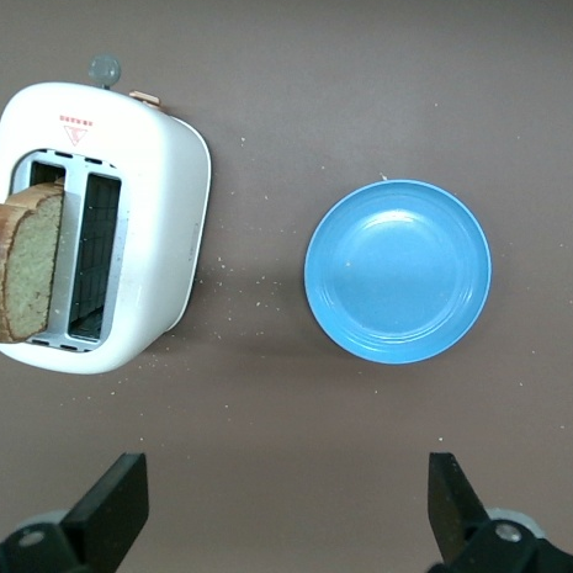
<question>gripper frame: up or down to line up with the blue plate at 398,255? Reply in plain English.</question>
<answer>In gripper coordinates, pointing straight at the blue plate at 398,255 requires the gripper to move up.</answer>
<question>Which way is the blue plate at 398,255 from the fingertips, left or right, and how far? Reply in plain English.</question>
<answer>For the fingers to line up with the blue plate at 398,255, the hand should shift 0.096 meters right.</answer>
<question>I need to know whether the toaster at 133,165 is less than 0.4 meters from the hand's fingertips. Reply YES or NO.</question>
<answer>YES</answer>
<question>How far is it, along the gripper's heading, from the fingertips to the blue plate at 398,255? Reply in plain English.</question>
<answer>Along where the gripper points, the separation between its tips and the blue plate at 398,255 is 0.364 meters.</answer>
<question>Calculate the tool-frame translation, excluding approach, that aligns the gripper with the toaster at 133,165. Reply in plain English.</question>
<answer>The in-plane displacement from the gripper axis to the toaster at 133,165 amounts to 0.126 meters left and 0.131 meters up.</answer>
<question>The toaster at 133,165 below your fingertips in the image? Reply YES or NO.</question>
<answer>NO.</answer>
